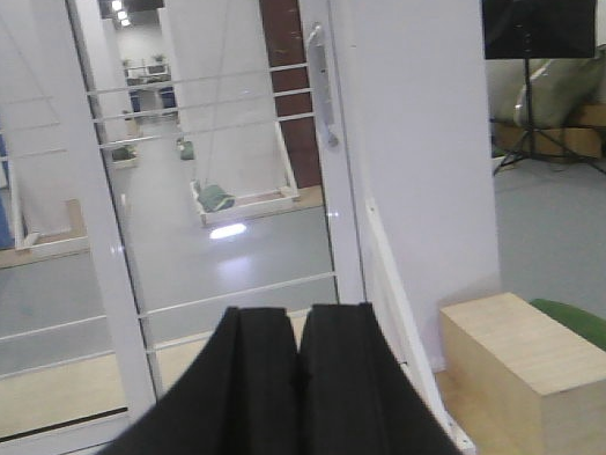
- Let me know the depth of the spot at <318, 36>.
- 1.41 m
- What's the straight distance from the door seen at <229, 120> over to the white wall panel seen at <414, 120>?
- 0.50 m
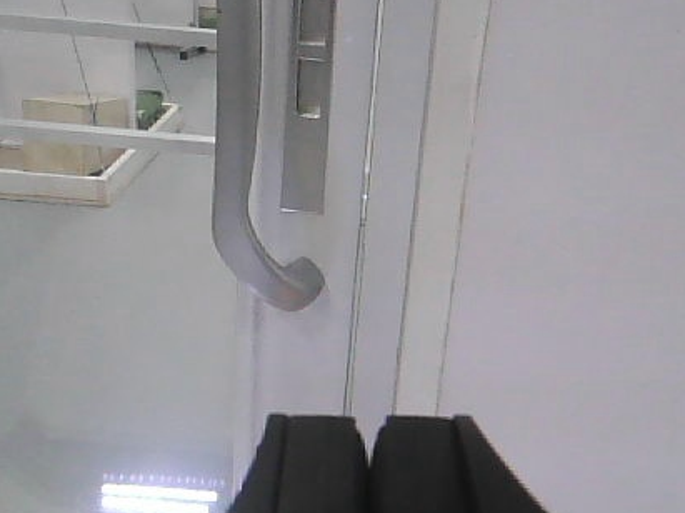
- Let me know the depth of the narrow grey lock plate seen at <312, 50>.
- 0.50 m
- What's the straight distance from the narrow grey lock plate seen at <312, 50> over to the handle seen at <239, 102>?
- 0.07 m
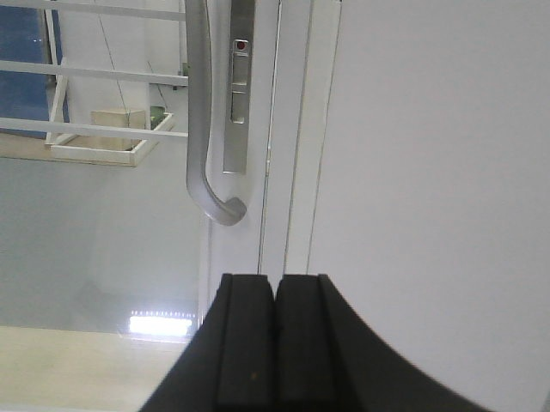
- Let me know the depth of the spot at <439, 291>.
- 0.60 m
- What's the straight distance from the handle seen at <199, 130> over to the spot at <416, 195>?
- 0.29 m
